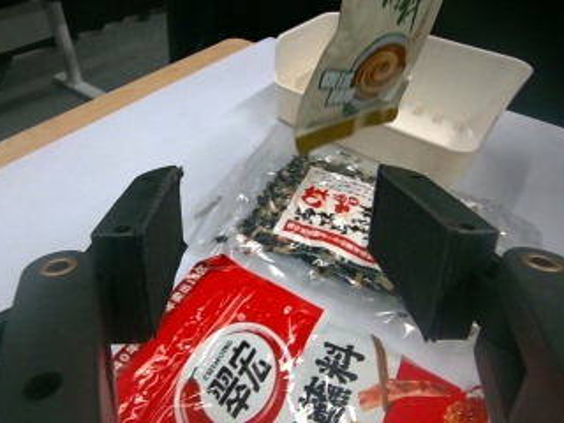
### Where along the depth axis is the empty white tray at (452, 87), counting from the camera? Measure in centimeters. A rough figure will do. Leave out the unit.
45

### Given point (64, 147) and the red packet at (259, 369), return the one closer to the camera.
red packet at (259, 369)

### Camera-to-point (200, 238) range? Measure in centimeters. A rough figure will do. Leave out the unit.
31

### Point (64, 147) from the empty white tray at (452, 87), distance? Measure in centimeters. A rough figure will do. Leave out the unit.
43

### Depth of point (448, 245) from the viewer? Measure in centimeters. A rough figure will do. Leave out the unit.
8

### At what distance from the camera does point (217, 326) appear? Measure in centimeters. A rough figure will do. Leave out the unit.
26

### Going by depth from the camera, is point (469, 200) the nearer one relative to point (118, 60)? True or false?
True

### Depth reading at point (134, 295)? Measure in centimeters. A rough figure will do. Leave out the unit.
8

